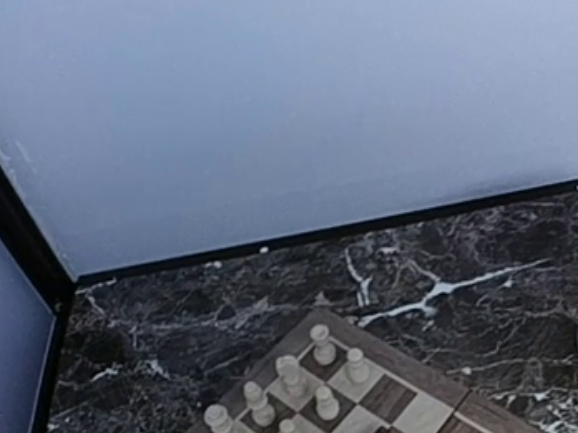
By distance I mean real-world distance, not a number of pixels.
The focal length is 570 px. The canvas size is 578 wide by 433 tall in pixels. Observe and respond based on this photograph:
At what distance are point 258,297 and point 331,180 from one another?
131 millimetres

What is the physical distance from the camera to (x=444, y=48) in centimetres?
45.5

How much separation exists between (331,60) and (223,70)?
89 millimetres

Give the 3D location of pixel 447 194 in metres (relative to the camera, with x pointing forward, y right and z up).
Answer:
(0.558, 0.159, 0.022)

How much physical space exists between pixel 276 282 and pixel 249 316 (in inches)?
1.65

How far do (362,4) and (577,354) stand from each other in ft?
1.06

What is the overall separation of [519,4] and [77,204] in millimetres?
450

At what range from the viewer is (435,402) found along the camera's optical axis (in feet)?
1.21

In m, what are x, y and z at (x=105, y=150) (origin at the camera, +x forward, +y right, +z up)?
(0.502, -0.168, 0.061)

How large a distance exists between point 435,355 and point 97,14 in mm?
379

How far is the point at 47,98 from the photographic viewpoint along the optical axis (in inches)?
18.20

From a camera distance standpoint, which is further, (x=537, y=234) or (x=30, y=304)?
(x=30, y=304)

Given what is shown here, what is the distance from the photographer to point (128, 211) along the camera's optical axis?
55.0 cm

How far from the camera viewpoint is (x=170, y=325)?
0.50 meters

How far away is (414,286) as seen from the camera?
0.48m

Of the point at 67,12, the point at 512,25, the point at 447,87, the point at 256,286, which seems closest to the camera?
the point at 67,12

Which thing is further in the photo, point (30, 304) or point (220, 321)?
point (30, 304)

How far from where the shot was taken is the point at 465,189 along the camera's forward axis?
55.6 cm

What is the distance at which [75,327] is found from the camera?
0.52 m

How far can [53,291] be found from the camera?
58.7 centimetres

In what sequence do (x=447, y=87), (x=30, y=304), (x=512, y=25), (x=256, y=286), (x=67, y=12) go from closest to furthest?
(x=67, y=12)
(x=512, y=25)
(x=447, y=87)
(x=256, y=286)
(x=30, y=304)

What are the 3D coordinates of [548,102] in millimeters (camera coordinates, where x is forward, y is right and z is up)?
(493, 244, 109)

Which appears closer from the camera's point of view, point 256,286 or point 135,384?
point 135,384
